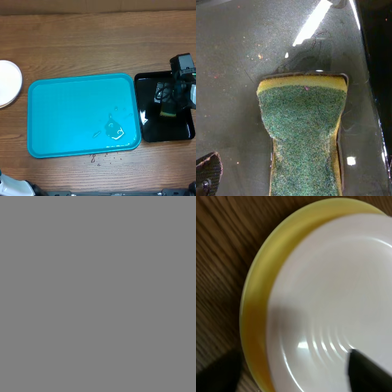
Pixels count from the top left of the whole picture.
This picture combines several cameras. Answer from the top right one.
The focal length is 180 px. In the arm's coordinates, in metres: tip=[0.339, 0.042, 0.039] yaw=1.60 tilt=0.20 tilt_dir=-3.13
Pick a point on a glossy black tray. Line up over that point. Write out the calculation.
Glossy black tray: at (203, 64)
Where the gripper would land: (304, 149)
Gap right in the image ≈ -0.074 m
Gap up in the image ≈ 0.048 m
Image right, in the arm's axes = (cos(yaw), sin(yaw)) = (cos(1.60), sin(1.60)) = (-0.029, 1.000)
Image up, in the arm's axes = (-sin(yaw), cos(yaw)) = (-1.000, -0.029)
Move = gap right * image right + gap up * image up = -0.074 * (-0.029, 1.000) + 0.048 * (-1.000, -0.029) = (-0.046, -0.075) m
New position = tip + move = (0.339, 0.042) + (-0.046, -0.075) = (0.293, -0.033) m
Length of the move = sqrt((-0.046)^2 + (-0.075)^2) = 0.088 m
Already lined up (within 0.02 m)? 0.088 >= 0.02, so no
